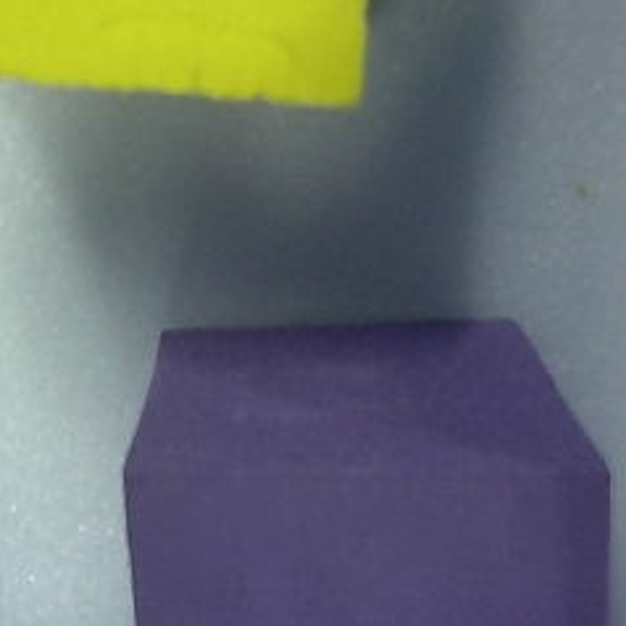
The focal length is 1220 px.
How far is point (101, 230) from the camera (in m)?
0.204
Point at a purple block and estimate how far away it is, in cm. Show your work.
Location: (372, 506)
Edge pixels: (137, 608), (602, 598)
Size in the image = √((602 - 137)² + (608 - 598)²) = 465 px
Real size ≈ 5.8 cm
Depth = focal length · real size / size in the image = 1220 · 5.8 / 465 = 15.2 cm
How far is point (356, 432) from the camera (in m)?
0.161
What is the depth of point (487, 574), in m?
0.152
